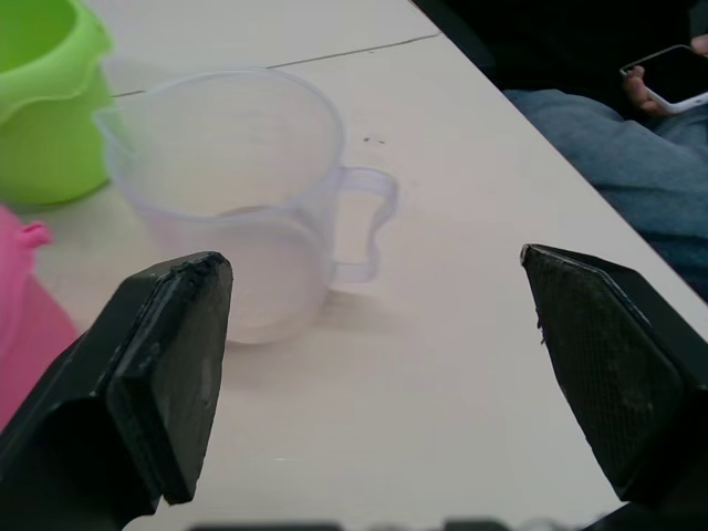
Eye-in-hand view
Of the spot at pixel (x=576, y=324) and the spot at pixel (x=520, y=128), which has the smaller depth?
spot at pixel (x=576, y=324)
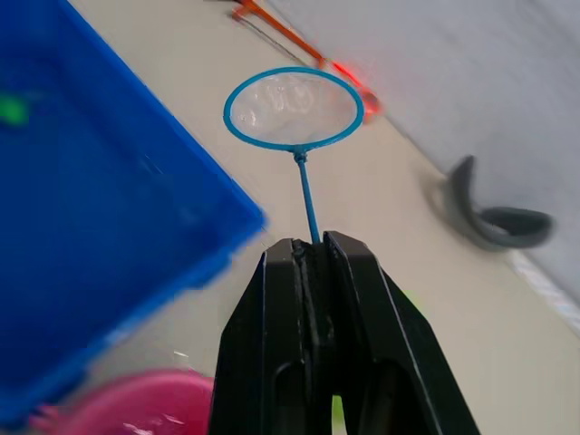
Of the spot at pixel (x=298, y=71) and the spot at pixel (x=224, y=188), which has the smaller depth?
spot at pixel (x=298, y=71)
